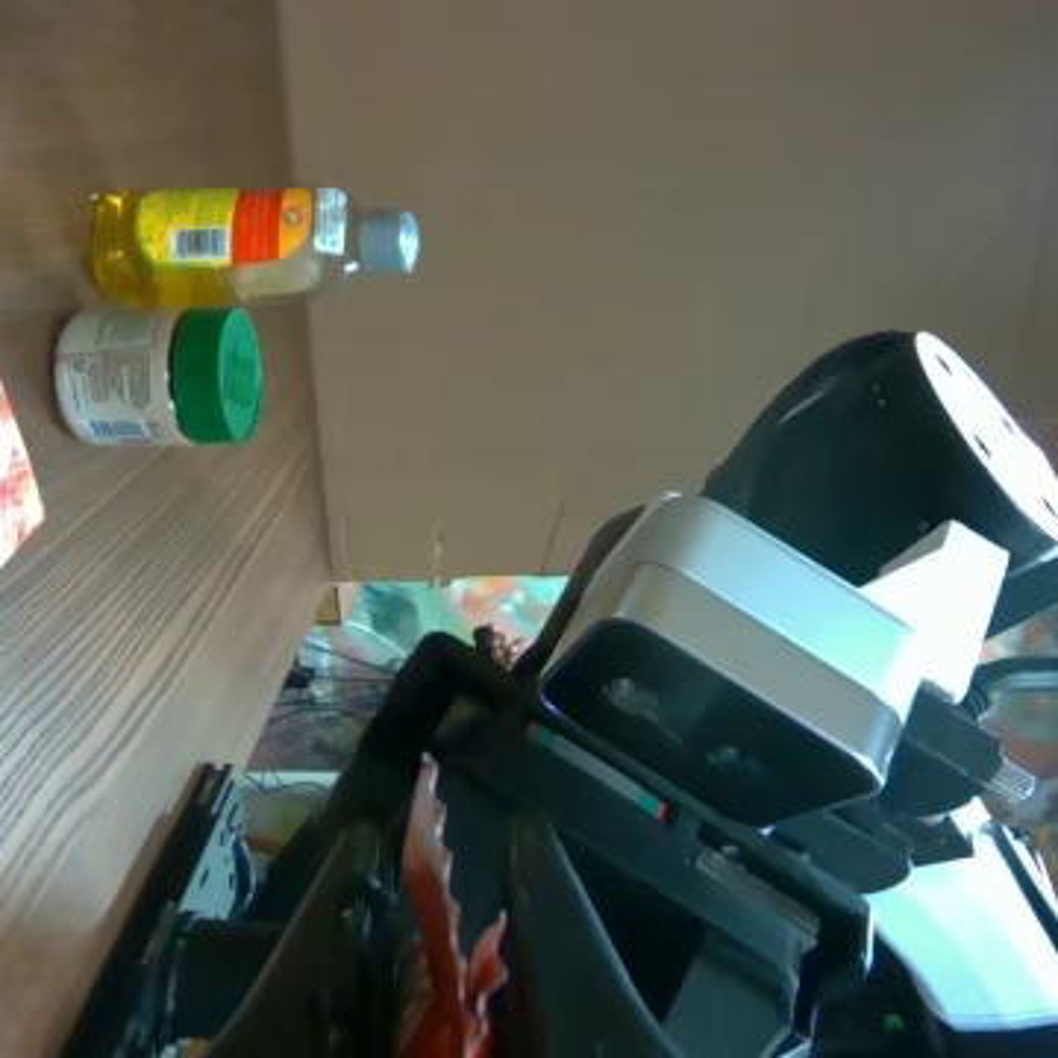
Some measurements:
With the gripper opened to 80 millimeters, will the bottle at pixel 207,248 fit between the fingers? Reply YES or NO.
YES
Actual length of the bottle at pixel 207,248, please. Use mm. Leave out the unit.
167
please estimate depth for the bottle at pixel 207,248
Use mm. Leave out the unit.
477
